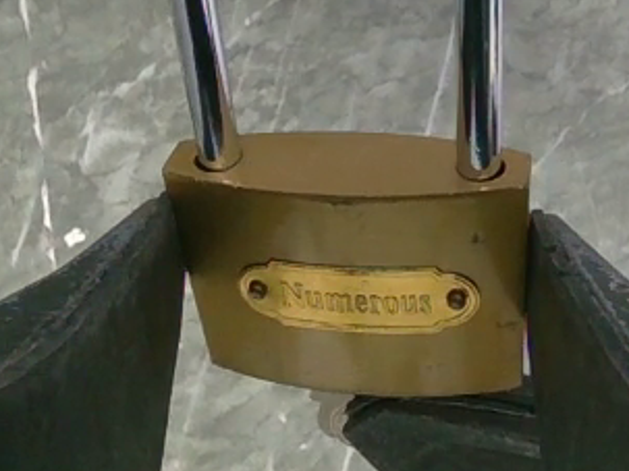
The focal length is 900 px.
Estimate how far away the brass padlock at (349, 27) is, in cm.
12.5
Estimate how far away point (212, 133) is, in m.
0.135
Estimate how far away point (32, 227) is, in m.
0.318
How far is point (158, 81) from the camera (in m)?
0.341
